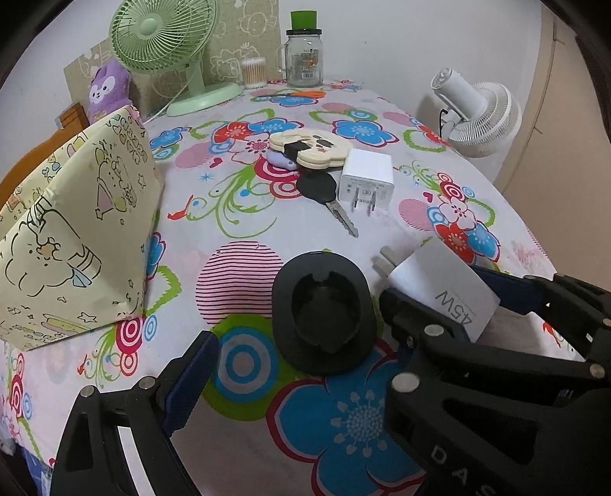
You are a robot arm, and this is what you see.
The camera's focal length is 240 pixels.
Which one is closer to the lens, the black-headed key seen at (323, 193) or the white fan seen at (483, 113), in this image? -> the black-headed key
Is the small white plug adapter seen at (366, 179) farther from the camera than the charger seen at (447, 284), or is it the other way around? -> the small white plug adapter
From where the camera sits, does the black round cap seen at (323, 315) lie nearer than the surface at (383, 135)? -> yes
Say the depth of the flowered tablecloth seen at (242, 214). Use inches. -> 6.8 in
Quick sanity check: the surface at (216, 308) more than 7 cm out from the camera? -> yes
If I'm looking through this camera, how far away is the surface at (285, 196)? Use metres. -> 0.185 m
